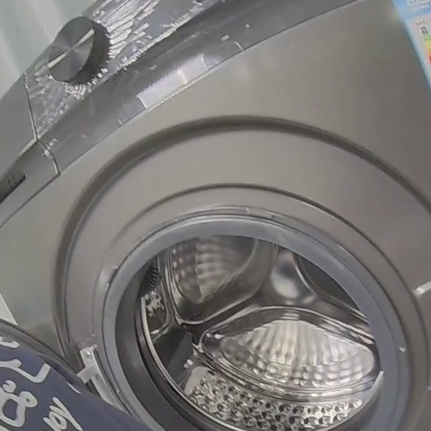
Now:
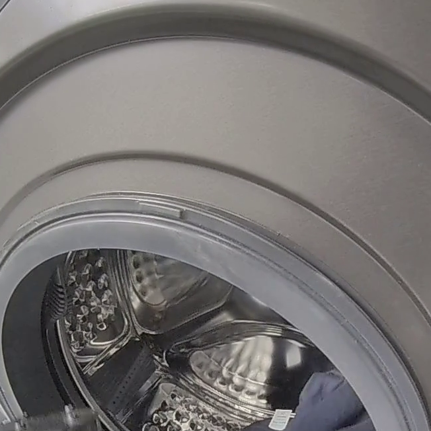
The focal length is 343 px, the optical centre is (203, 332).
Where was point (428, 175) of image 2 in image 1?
[386, 198]
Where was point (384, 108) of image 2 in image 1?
[367, 170]
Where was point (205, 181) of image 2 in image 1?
[283, 201]
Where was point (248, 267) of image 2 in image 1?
[304, 243]
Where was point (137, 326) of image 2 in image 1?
[177, 317]
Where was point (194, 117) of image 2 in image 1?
[280, 170]
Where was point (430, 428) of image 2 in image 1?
[401, 327]
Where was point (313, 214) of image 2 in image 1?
[335, 217]
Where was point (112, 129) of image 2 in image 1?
[233, 171]
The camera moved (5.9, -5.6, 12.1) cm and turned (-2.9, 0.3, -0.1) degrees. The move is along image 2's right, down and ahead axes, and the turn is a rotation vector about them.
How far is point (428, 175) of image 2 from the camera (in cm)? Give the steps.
In image 1: (386, 198)
Lens distortion: too large to triangulate
Depth by eye ~ 8.5 cm
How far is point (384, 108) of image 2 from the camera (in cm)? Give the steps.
In image 1: (367, 170)
Lens distortion: too large to triangulate
Depth by eye ~ 8.1 cm
